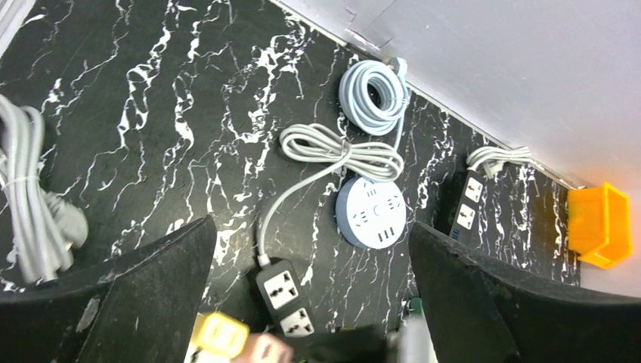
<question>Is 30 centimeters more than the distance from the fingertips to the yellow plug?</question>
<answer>Yes</answer>
